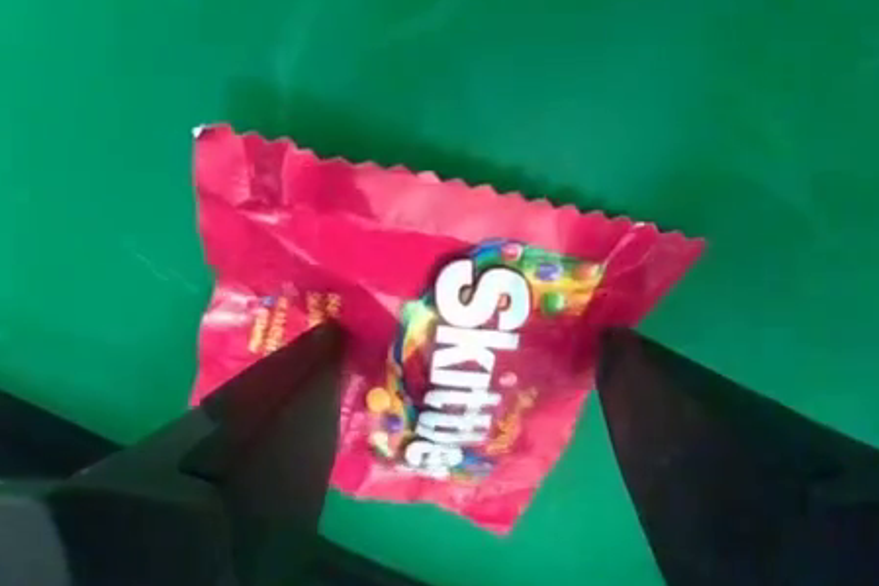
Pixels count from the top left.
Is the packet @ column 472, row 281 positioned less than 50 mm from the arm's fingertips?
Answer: Yes
